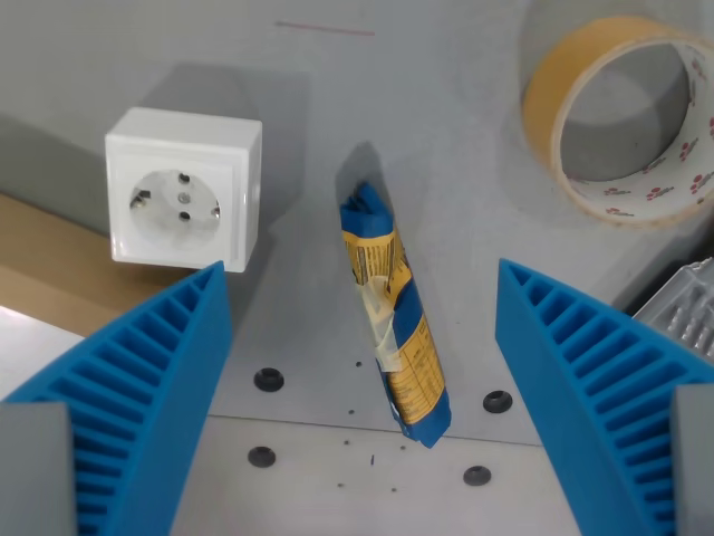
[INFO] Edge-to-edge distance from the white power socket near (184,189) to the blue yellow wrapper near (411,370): 39 mm
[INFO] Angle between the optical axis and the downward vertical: 27 degrees
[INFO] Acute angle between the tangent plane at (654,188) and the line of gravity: 1 degree
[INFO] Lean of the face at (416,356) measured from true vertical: 41 degrees
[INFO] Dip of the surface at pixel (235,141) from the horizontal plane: 88 degrees
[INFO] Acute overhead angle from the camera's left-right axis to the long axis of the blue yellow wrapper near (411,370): 74 degrees
